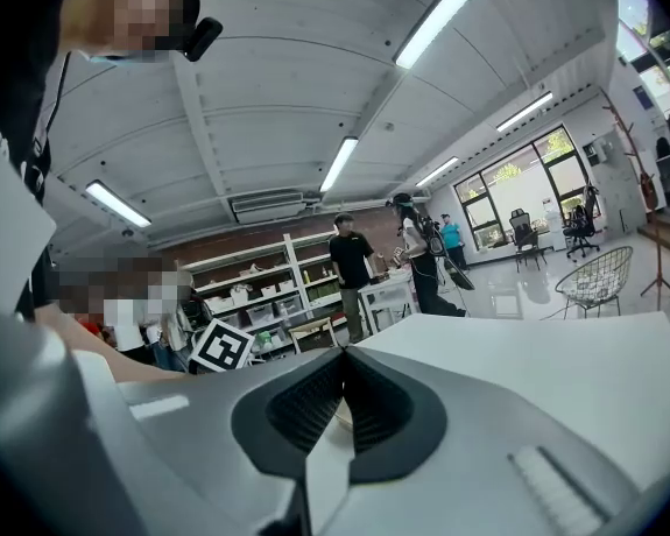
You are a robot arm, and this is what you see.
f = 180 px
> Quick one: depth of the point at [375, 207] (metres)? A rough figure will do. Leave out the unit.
4.5
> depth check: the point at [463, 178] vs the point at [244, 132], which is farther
point at [463, 178]
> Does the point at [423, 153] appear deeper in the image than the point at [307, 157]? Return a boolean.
True
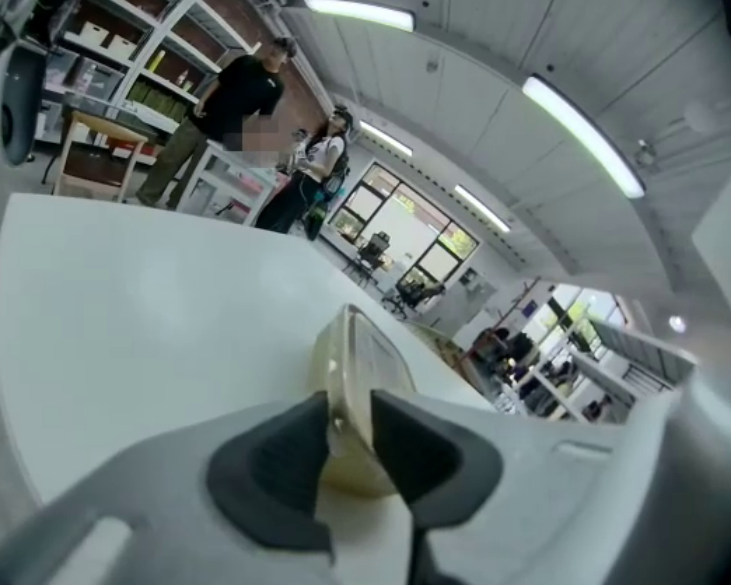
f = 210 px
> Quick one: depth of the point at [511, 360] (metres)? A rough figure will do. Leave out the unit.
4.9
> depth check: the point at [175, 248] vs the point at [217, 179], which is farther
point at [217, 179]
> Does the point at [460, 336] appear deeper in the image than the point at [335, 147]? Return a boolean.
True
